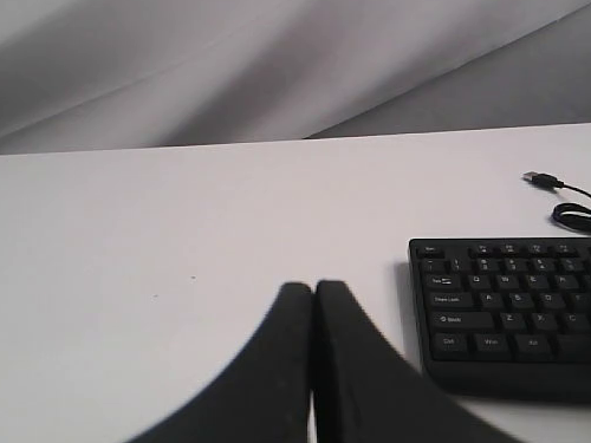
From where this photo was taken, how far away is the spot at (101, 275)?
Estimated at 47.0 centimetres.
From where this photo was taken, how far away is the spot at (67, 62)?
Estimated at 71.5 centimetres.
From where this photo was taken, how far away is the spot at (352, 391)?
Estimated at 7.7 centimetres.
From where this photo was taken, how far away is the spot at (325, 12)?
Estimated at 72.5 centimetres.
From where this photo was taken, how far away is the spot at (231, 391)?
Estimated at 7.7 centimetres.
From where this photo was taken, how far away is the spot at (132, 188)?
Estimated at 57.5 centimetres.
